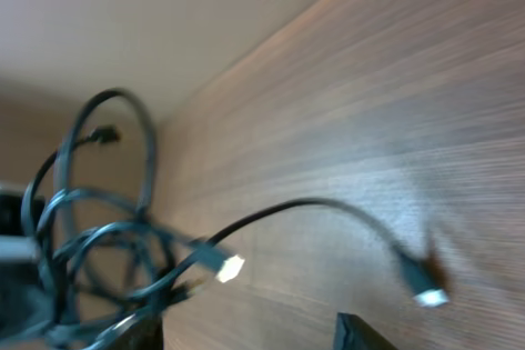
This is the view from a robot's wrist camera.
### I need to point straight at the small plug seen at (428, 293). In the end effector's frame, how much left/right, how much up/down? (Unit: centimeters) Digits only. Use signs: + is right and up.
[12.8, -10.2]

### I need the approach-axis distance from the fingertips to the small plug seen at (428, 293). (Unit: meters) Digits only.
0.140

